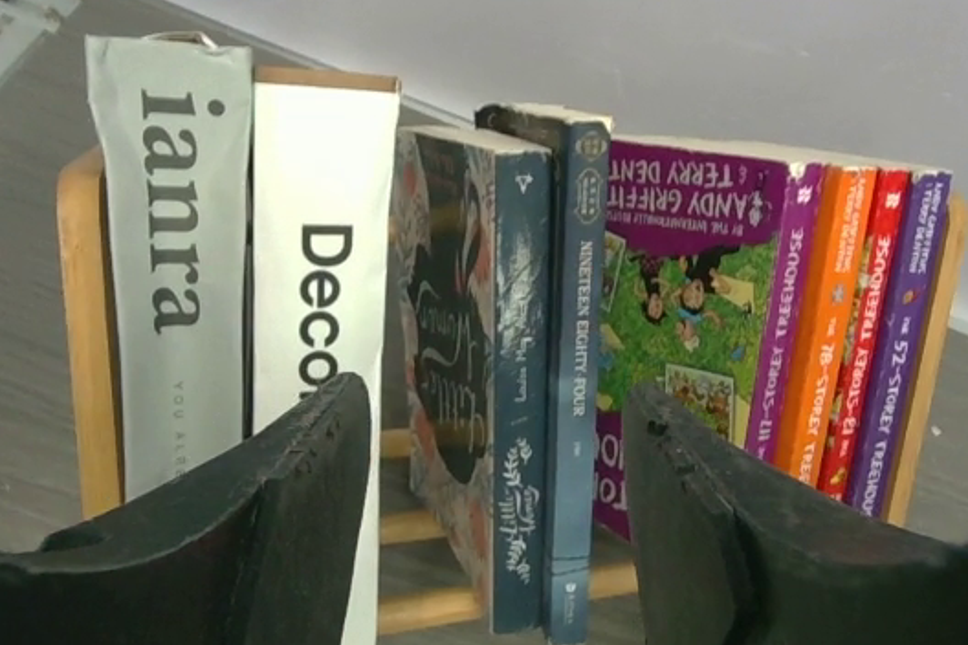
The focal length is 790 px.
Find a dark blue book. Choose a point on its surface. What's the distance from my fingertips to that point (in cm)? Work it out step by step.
Where the fingertips would meet: at (492, 395), depth ≈ 14.9 cm
Dark blue book: at (470, 176), depth ≈ 29.7 cm
Ahead = object depth - fingertip depth = 29.7 - 14.9 = 14.8 cm
Right of the fingertips ≈ -1.1 cm
Down from the fingertips ≈ -6.4 cm
Straight-line distance = sqrt(ahead^2 + right^2 + down^2) = sqrt(14.8^2 + (-1.1)^2 + (-6.4)^2) = 16.2 cm
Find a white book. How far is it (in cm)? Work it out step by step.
Location: (167, 83)
Edge pixels: (111, 268), (245, 261)
Span in pixels = sqrt((245 - 111)^2 + (268 - 261)^2) = 134 px
Actual span ≈ 3.6 cm
Depth = focal length * actual span / span in pixels = 790 * 3.6 / 134 = 21.2 cm
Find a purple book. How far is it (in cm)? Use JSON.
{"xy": [902, 321], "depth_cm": 34.8}
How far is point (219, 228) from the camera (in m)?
0.222
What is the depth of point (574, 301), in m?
0.281
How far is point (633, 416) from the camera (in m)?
0.128
